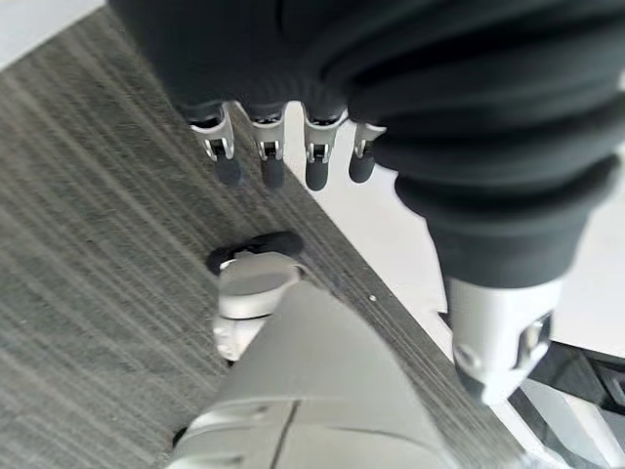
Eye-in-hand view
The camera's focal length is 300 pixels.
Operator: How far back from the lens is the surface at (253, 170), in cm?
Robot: Looks like 60.9 centimeters.
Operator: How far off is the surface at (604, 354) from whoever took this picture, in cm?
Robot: Depth: 37.3 centimeters.
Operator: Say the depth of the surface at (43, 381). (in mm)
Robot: Roughly 507 millimeters from the viewpoint.
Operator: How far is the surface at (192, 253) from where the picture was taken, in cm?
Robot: It's about 57.7 centimeters away.
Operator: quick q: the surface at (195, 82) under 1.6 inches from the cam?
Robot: no
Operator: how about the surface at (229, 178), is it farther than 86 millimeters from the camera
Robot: yes
